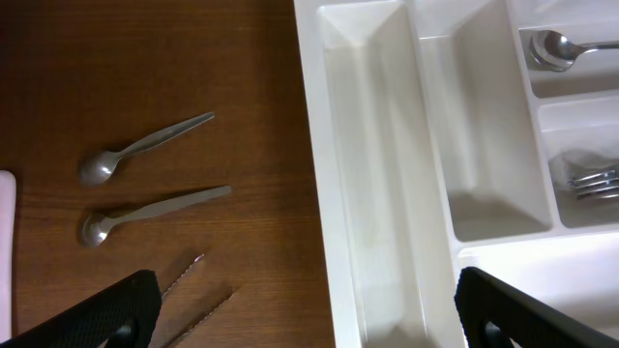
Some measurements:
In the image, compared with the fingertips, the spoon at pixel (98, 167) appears higher.
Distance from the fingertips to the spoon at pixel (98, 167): 0.255 meters.
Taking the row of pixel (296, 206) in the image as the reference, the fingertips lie below it.
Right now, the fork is 0.319 meters from the gripper tips.
